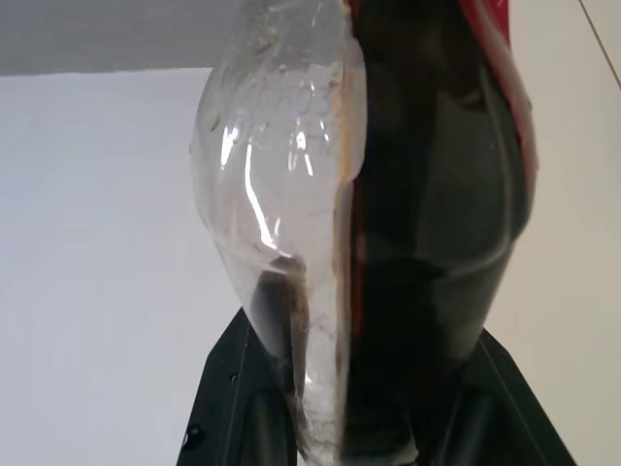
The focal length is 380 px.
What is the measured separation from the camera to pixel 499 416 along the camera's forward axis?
63 mm

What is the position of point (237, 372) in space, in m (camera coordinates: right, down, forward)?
(-0.013, 0.023, 0.065)

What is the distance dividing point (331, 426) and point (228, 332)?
26 millimetres

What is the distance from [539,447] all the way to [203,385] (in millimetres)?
55

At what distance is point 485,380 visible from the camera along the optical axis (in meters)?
0.067

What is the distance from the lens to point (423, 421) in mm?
67

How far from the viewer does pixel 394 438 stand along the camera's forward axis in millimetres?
66

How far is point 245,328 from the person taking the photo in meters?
0.074

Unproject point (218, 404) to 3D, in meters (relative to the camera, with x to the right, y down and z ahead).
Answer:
(-0.015, 0.027, 0.060)

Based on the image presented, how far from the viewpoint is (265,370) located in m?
0.066

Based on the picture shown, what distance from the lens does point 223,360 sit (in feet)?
0.223

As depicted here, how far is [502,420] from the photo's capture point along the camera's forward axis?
0.062m

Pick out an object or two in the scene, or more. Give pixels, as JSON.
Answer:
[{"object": "bottle", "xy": [388, 194]}]

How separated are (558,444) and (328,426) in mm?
36
